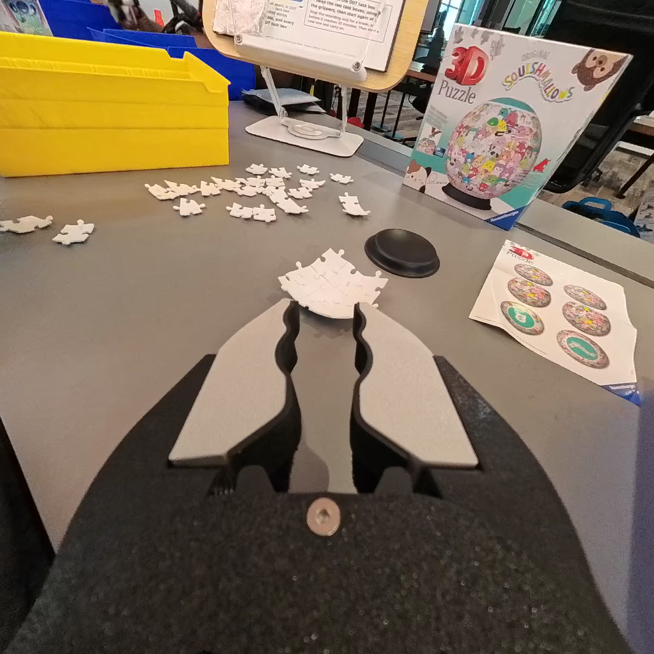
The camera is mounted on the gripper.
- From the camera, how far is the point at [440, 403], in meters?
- Approx. 0.076 meters.
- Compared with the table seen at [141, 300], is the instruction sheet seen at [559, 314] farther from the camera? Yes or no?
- Yes.
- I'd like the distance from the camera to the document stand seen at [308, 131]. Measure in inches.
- Approx. 22.9 inches.
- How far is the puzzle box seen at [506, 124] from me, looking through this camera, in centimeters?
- Approx. 35.7 centimeters.
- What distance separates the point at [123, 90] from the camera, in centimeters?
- Approx. 31.2 centimeters.
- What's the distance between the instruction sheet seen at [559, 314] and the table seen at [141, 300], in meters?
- Approx. 0.408 meters.
